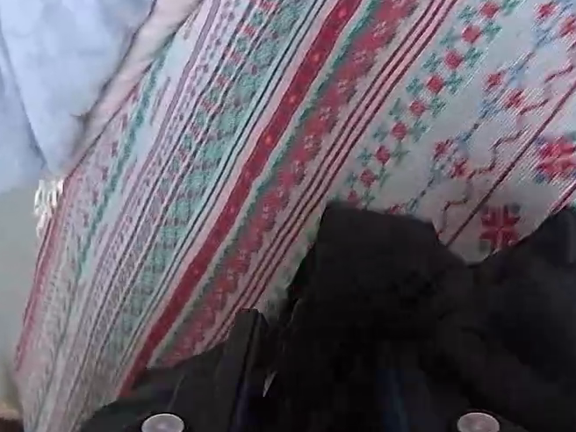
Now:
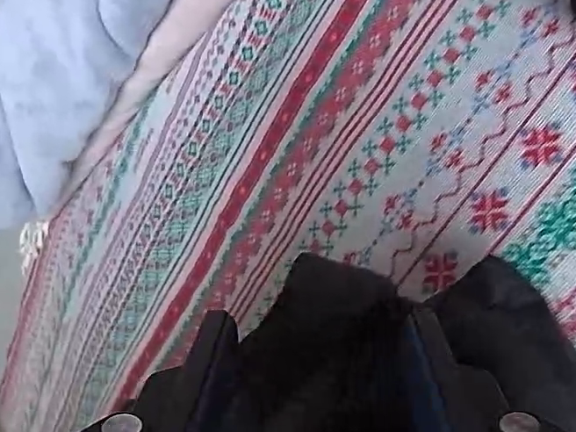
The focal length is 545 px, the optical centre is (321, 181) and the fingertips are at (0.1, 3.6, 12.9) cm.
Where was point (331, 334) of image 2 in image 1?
[369, 301]
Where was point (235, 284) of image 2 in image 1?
[262, 241]
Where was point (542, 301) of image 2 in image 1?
out of view
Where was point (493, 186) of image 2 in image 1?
[561, 130]
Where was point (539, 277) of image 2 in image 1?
out of view
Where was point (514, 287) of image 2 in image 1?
out of view
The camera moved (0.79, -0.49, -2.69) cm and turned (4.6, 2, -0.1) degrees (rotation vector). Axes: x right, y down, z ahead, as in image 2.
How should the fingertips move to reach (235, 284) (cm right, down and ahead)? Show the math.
Match in image 1: (262, 241)
Lens distortion: small
Without the rotation = (262, 241) rotated by (-4.6, -2, 0.1) degrees = (242, 286)
Disparity in x = 242 − 235 = 7 px, too small to triangulate
Estimated depth ≈ 28.8 cm
Right of the camera ≈ -4.6 cm
Down from the camera ≈ 5.6 cm
From the fingertips = (right, down, depth) − fingertips = (-4.6, 5.6, 28.8) − (0.1, 3.6, 12.9) = (-4.7, 2.0, 15.9) cm
Between the fingers? no
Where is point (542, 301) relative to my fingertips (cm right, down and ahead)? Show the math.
Match in image 1: out of view, so can't triangulate
Estimated depth ≈ 15.1 cm
Right of the camera ≈ 6.6 cm
Down from the camera ≈ 3.6 cm
From the fingertips = (right, down, depth) − fingertips = (6.6, 3.6, 15.1) − (0.1, 3.6, 12.9) = (6.5, 0.0, 2.2) cm
Between the fingers? no
